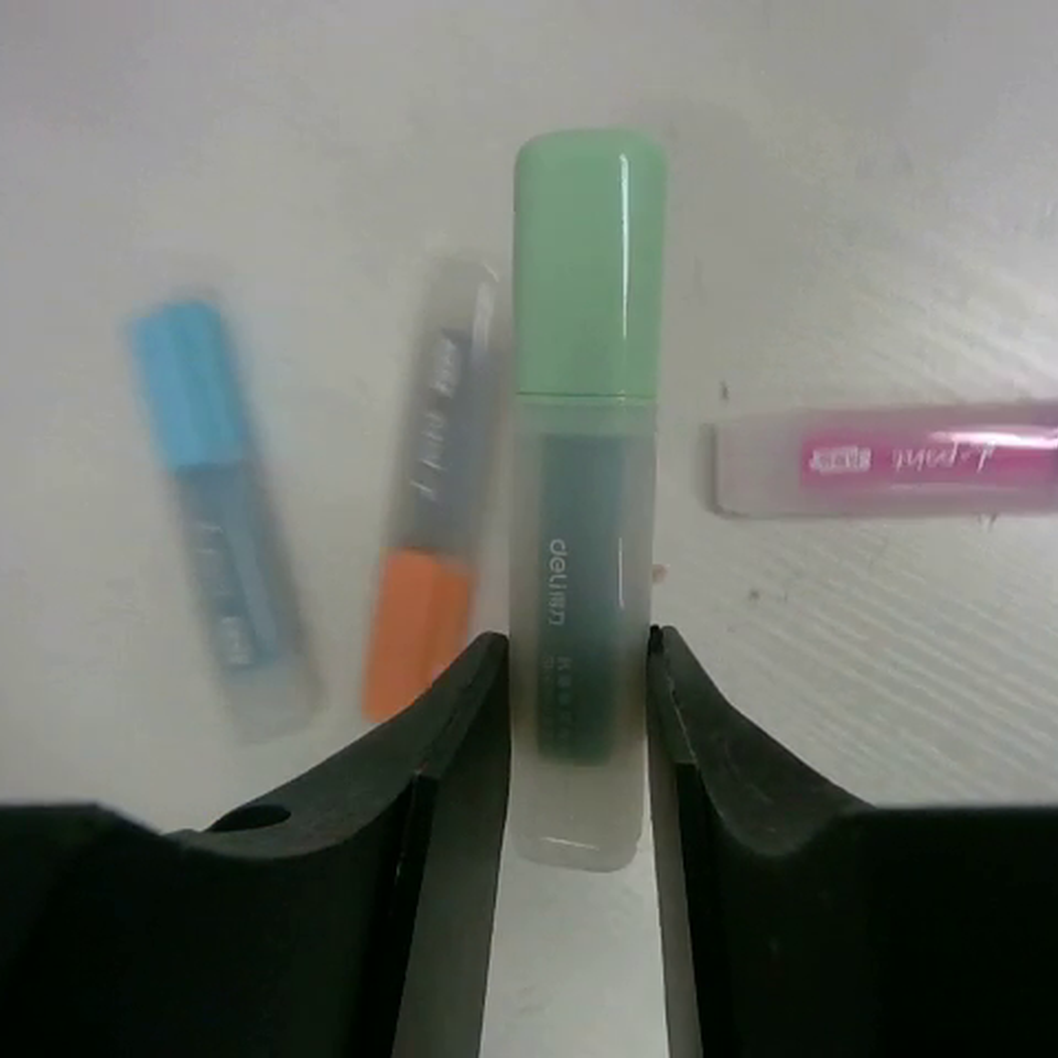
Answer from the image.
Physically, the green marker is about 11.2 cm in length.
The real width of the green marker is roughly 2.1 cm.
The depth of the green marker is 12.5 cm.
